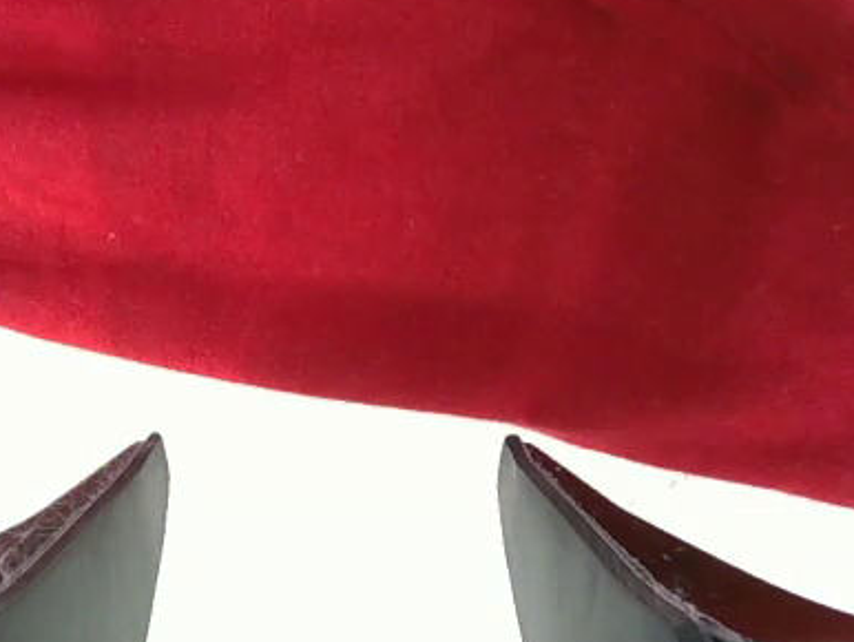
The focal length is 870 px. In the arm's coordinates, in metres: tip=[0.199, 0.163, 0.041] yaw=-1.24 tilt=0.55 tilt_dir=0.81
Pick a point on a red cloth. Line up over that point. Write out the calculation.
Red cloth: pixel (622, 129)
Where the gripper would land: (366, 396)
Offset right in the picture ≈ 0.044 m
Offset up in the picture ≈ 0.054 m
Picture right, in the arm's axes = (cos(yaw), sin(yaw)) = (cos(-1.24), sin(-1.24)) = (0.325, -0.946)
Picture up, in the arm's axes = (-sin(yaw), cos(yaw)) = (0.946, 0.325)
Move = offset right * picture right + offset up * picture up = 0.044 * (0.325, -0.946) + 0.054 * (0.946, 0.325) = (0.065, -0.024) m
Goal = tip + move = (0.199, 0.163) + (0.065, -0.024) = (0.264, 0.139) m
Distance to move = sqrt(0.065^2 + (-0.024)^2) = 0.069 m
Lined up before moving (within 0.02 m)? 0.069 >= 0.02, so no
